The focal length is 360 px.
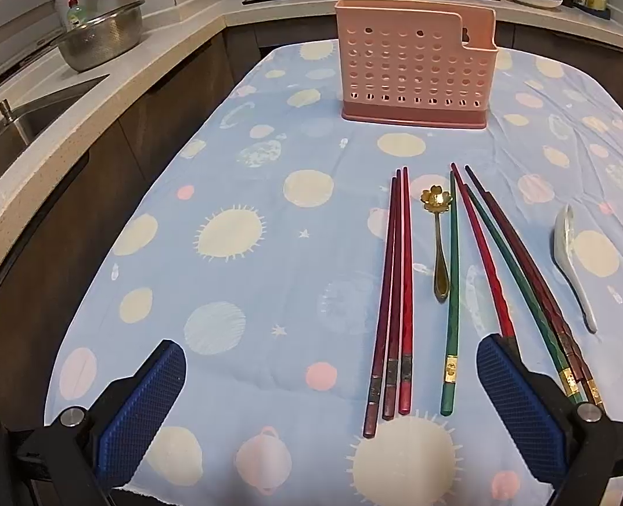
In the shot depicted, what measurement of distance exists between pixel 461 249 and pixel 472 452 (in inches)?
6.32

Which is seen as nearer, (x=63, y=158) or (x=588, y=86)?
(x=63, y=158)

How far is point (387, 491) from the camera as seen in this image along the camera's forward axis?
168 millimetres

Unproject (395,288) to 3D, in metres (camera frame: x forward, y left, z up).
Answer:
(0.257, -0.062, -0.026)

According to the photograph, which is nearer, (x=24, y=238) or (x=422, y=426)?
(x=422, y=426)

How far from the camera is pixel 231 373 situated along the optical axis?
228 mm

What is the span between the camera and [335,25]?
0.797m

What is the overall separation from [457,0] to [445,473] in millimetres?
978

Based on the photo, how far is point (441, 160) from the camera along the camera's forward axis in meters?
0.348

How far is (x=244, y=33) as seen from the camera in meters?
0.838

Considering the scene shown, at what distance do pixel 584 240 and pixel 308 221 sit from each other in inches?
10.22

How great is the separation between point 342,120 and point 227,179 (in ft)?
0.530

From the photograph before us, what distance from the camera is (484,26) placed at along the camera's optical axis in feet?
1.073

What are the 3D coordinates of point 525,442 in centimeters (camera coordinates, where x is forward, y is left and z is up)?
(7.2, -5.5, -5.1)

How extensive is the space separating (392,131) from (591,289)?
0.277 meters

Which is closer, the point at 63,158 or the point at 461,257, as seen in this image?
the point at 461,257

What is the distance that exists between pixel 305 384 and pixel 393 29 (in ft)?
1.136

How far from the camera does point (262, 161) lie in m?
0.378

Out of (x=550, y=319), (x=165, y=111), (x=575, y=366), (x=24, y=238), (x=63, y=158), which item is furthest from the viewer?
(x=165, y=111)

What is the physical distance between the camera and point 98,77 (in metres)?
0.586

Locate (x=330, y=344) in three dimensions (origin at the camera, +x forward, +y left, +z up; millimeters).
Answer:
(235, -13, -62)

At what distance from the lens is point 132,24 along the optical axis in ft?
2.206

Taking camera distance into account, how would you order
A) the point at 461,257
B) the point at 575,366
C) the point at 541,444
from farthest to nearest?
the point at 461,257 → the point at 575,366 → the point at 541,444
